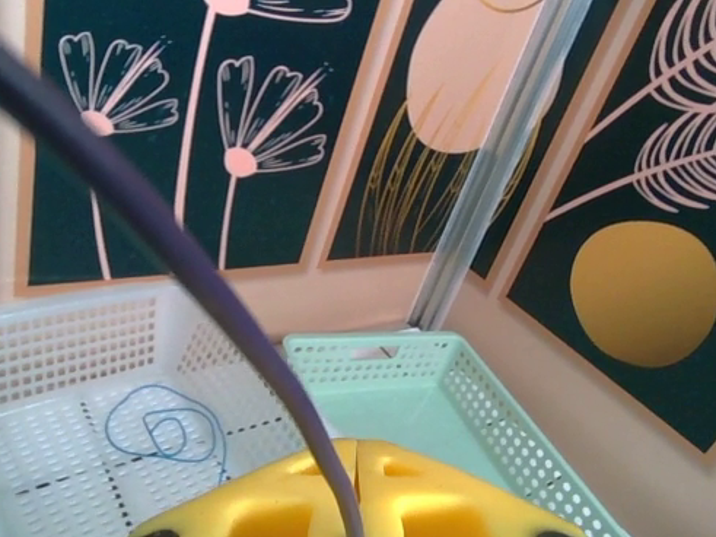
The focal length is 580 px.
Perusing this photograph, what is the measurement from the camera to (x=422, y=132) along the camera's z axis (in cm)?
72.5

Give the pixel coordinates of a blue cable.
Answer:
(168, 429)

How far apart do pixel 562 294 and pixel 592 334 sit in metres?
0.07

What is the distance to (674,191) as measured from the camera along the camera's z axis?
0.66m

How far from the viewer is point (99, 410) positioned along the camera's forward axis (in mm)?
570

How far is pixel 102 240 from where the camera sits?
0.55 m

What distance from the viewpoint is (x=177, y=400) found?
0.61 metres

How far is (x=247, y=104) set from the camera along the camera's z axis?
22.01 inches

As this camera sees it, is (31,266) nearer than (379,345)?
Yes

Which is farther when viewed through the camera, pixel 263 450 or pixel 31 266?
pixel 263 450

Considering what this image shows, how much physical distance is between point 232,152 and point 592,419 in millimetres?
561

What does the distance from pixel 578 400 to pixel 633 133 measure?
0.35 meters

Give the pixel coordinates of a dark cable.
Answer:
(199, 270)

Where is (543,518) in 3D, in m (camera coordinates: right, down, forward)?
(0.022, 0.029, 0.068)

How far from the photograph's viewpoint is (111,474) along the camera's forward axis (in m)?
0.52

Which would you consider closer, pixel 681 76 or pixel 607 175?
pixel 681 76

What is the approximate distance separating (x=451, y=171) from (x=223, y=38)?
0.39 m

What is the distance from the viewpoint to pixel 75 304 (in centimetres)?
54.6

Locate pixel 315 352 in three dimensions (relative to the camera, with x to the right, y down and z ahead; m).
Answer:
(-0.048, 0.096, 0.662)
